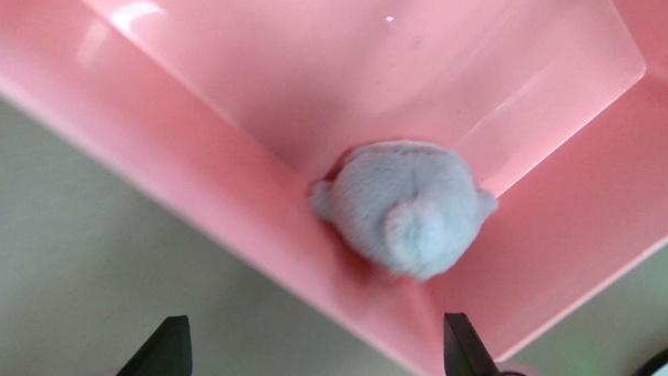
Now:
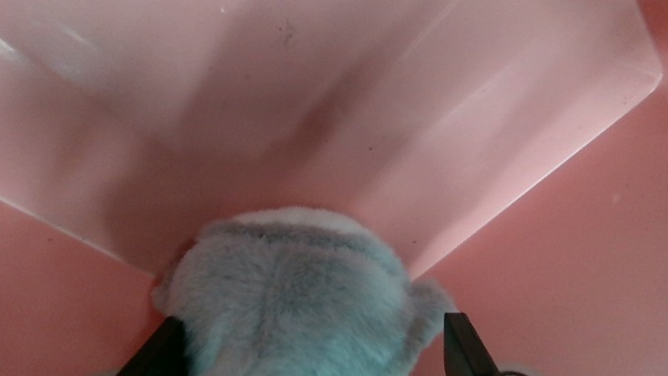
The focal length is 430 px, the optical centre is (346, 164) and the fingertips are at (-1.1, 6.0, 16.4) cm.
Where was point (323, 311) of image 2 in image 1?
[445, 184]
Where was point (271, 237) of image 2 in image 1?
[404, 151]
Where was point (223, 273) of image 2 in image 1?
[383, 168]
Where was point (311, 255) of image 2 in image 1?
[431, 158]
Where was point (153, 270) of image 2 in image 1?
[311, 187]
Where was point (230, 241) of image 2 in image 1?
[380, 154]
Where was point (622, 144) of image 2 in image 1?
[621, 113]
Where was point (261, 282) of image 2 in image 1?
[409, 170]
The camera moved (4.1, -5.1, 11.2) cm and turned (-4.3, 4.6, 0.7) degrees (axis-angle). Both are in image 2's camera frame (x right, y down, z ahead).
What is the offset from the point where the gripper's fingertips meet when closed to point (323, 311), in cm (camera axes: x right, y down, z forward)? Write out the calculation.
In image 1: (445, 184)
Lens distortion: small
Without the rotation = (445, 184) rotated by (4.3, -4.6, -0.7) degrees = (409, 151)
Disparity in y = 151 - 311 = -160 px
Pixels from centre = 151 - 164 = -13 px
Depth = (focal length * move down - pixels from centre * move ahead) / disparity = (430 * (-5.1) - (-13) * 11.2) / (-160) = (-2193 - (-145.6)) / (-160) = -2047.4 / (-160) = 12.8 cm
Right of the camera = (x - centre x) * depth / focal length = (323 - 346) * 12.8 / 430 = -0.7 cm
Down from the camera = (y - centre y) * depth / focal length = (311 - 164) * 12.8 / 430 = 4.4 cm
From the fingertips = (right, down, depth) - fingertips = (-0.7, 4.4, 12.8) - (-1.1, 6.0, 16.4) = (0.4, -1.6, -3.6) cm
Between the fingers? no
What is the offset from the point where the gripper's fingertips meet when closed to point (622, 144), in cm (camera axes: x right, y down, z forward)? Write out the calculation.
In image 1: (621, 113)
Lens distortion: small
Without the rotation = (621, 113) rotated by (4.3, -4.6, -0.7) degrees = (577, 80)
Disparity in y = 80 - 144 = -64 px
Pixels from centre = 80 - 164 = -84 px
Depth = (focal length * move down - pixels from centre * move ahead) / disparity = (430 * (-5.1) - (-84) * 11.2) / (-64) = (-2193 - (-940.8)) / (-64) = -1252.2 / (-64) = 19.6 cm
Right of the camera: about 12.8 cm
Down from the camera: about -0.9 cm
From the fingertips = (right, down, depth) - fingertips = (12.8, -0.9, 19.6) - (-1.1, 6.0, 16.4) = (13.9, -6.9, 3.2) cm
Between the fingers? no
